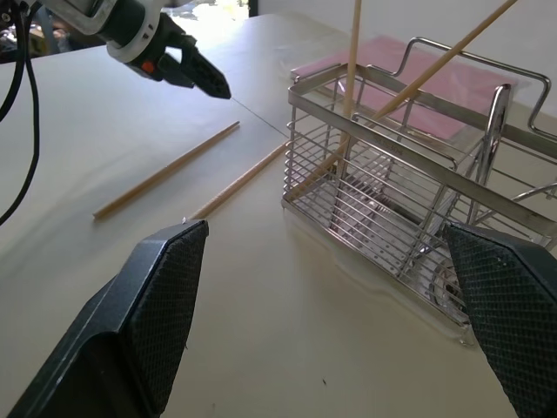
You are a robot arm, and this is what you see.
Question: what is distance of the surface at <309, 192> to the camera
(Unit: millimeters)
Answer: 361

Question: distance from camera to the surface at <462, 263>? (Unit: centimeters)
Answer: 9.1

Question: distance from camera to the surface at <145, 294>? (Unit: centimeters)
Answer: 6.3

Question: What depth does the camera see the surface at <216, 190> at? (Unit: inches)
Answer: 15.4

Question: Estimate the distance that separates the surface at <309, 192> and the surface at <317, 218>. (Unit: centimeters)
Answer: 2.9

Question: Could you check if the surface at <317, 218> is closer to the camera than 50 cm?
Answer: yes

